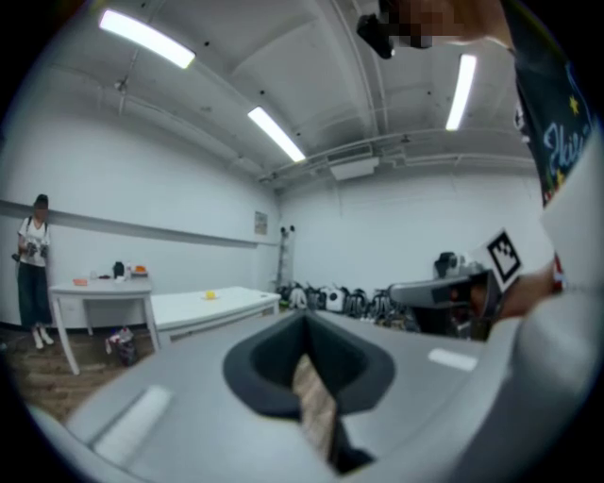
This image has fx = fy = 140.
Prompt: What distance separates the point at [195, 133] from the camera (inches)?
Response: Around 69.9 inches

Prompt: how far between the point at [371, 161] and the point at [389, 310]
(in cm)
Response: Around 278.0 centimeters

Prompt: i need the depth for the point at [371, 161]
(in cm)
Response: Around 247.0 centimeters

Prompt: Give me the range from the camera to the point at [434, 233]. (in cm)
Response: Around 229.9 centimeters

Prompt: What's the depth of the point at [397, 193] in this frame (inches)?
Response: Around 107.2 inches

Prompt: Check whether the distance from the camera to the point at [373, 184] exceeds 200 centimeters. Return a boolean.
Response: True

